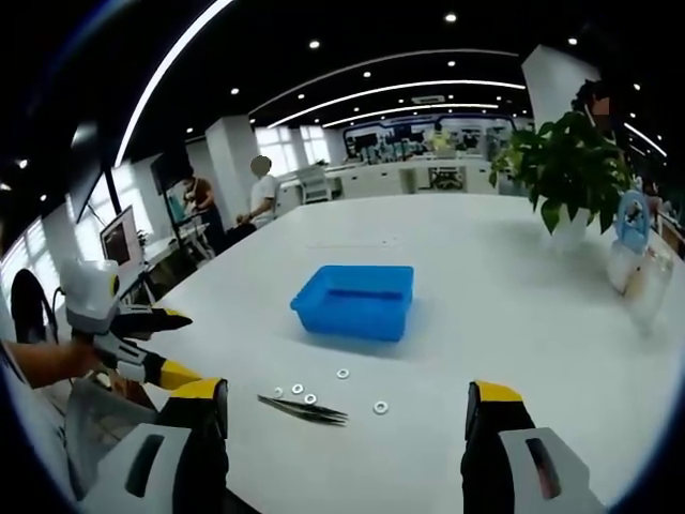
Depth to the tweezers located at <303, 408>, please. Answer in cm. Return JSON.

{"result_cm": 23.1}

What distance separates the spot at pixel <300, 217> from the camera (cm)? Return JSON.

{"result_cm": 101.4}

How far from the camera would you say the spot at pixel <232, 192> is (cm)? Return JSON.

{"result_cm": 335.9}

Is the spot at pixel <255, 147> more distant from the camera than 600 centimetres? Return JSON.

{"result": false}

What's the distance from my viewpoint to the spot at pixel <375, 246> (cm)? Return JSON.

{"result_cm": 57.3}

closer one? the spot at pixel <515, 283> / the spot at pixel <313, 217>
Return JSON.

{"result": "spot at pixel <515, 283>"}

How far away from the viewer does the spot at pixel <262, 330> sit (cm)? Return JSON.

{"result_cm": 37.3}

